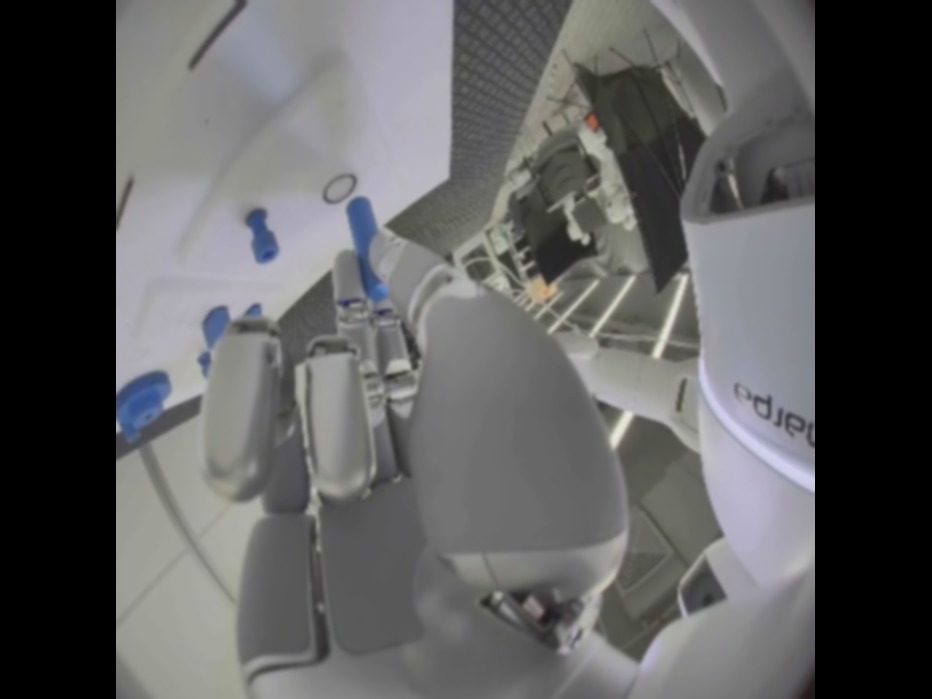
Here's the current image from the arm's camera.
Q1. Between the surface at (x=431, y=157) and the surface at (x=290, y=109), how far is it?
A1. Approximately 4.8 in

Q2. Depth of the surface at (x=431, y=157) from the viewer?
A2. Approximately 6.3 in

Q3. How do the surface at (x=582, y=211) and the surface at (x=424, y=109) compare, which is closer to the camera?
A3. The surface at (x=424, y=109)

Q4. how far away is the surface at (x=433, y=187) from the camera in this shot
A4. Approximately 8.2 in

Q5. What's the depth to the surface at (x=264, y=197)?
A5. Approximately 3.1 in

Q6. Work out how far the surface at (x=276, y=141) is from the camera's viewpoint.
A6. Approximately 2.4 in

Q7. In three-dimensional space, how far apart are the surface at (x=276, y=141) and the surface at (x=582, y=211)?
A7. Approximately 109.5 in

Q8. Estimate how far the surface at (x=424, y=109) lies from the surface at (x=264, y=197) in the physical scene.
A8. Approximately 3.8 in

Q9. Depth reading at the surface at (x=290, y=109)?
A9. Approximately 2.1 in

